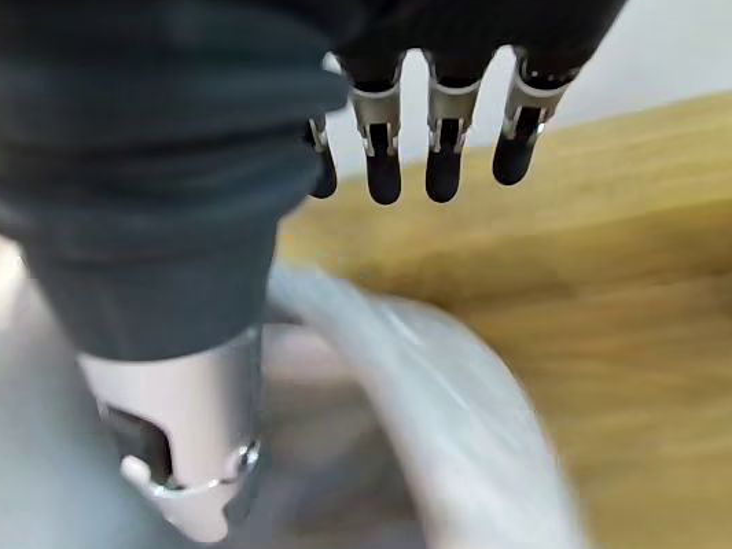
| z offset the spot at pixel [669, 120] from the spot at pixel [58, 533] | 9.4 cm |
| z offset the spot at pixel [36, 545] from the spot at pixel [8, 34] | 4.9 cm |
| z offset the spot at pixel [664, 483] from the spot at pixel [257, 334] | 5.4 cm |
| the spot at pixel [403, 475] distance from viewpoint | 11.4 cm |
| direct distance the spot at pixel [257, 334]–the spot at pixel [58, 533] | 6.4 cm |
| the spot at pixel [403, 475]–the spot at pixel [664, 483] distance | 7.3 cm |
